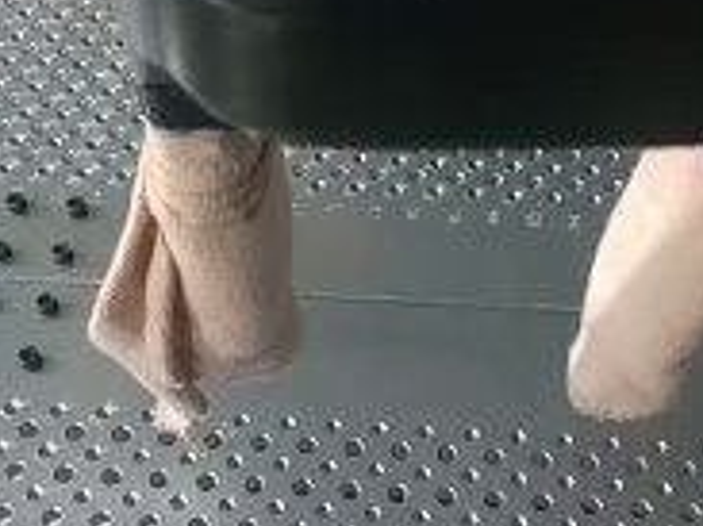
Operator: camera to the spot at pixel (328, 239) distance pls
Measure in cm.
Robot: I'd say 56.9 cm.
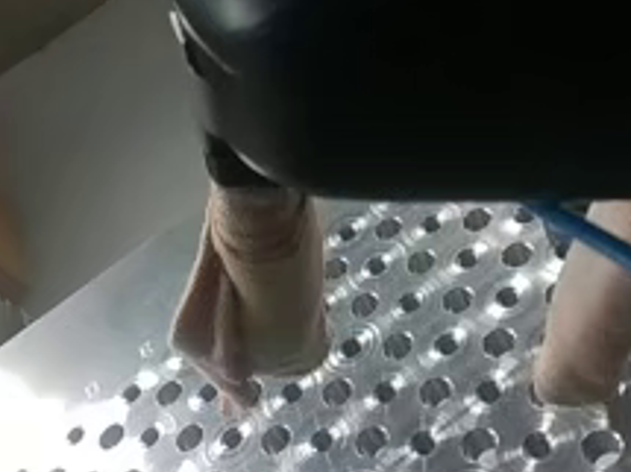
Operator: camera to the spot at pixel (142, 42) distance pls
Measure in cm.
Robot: I'd say 207.1 cm.
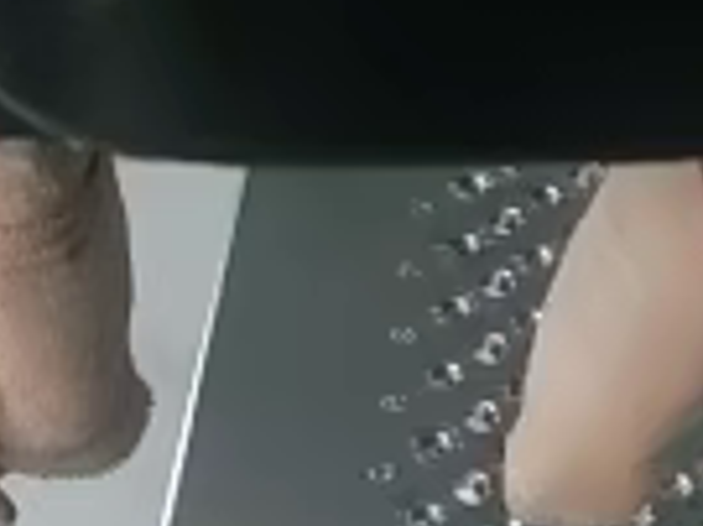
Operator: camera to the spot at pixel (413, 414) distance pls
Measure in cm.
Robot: I'd say 40.4 cm.
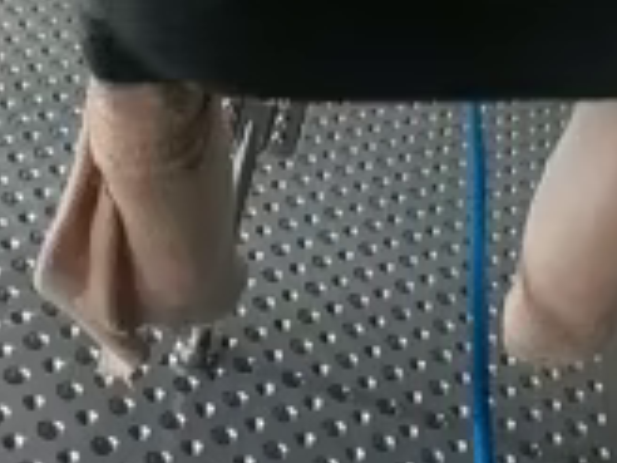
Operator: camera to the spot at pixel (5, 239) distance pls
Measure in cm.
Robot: I'd say 48.7 cm.
